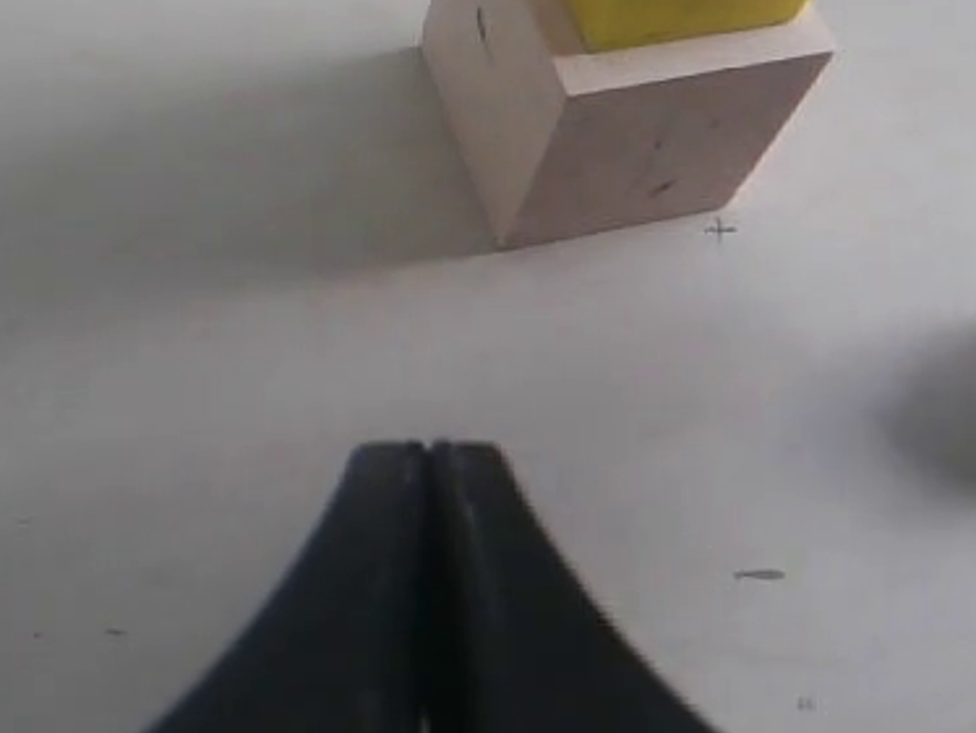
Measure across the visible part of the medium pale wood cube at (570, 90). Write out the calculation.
Real size ≈ 10.7 cm
Edges: (427, 29), (753, 168)
Apparent size = √((753 - 427)² + (168 - 29)²) = 354 px
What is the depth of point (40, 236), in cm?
35.4
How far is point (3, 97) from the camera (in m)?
0.376
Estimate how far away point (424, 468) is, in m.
0.109
